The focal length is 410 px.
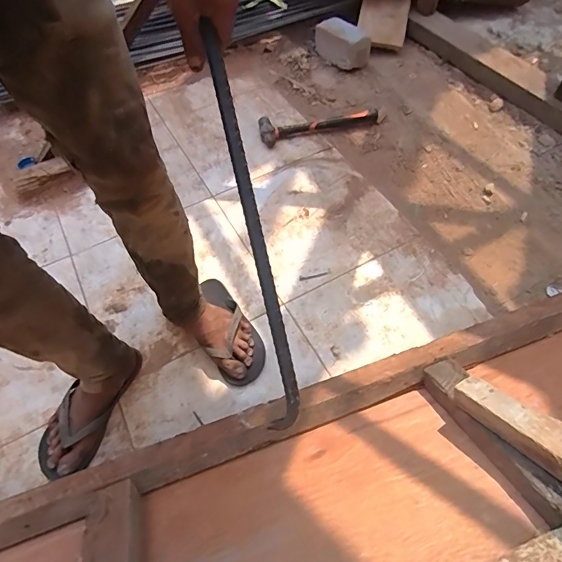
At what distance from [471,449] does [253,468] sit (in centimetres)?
35.0

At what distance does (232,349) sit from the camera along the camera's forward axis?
0.844 m

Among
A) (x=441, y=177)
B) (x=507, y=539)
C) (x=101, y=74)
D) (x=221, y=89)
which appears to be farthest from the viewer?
(x=441, y=177)

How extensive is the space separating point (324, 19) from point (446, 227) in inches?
37.21

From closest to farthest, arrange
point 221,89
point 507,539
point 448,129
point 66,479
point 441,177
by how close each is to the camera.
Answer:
point 221,89, point 507,539, point 66,479, point 441,177, point 448,129

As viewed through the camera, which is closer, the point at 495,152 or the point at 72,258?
the point at 72,258

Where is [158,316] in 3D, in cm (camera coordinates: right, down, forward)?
(-28.0, 8.1, 93.3)

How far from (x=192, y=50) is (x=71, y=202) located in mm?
823

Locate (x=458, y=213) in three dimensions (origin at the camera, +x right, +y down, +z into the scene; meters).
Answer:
(0.461, -0.177, 1.076)

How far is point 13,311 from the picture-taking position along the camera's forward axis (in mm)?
525

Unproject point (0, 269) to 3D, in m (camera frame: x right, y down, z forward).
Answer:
(-0.341, -0.015, 0.491)

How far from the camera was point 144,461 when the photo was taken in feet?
2.295

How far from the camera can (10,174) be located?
118.4 centimetres

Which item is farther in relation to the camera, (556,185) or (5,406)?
(556,185)

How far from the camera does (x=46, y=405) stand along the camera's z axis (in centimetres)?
83.6

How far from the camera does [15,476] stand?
75.8 cm

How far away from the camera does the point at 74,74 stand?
41.7 cm

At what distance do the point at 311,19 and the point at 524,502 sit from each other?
1.578 metres

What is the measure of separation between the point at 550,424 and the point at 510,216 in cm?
64.2

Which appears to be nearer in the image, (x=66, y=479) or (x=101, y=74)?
(x=101, y=74)

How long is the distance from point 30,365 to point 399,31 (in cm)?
150.4

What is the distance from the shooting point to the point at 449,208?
1086mm

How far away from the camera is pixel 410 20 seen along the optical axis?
1.436 meters
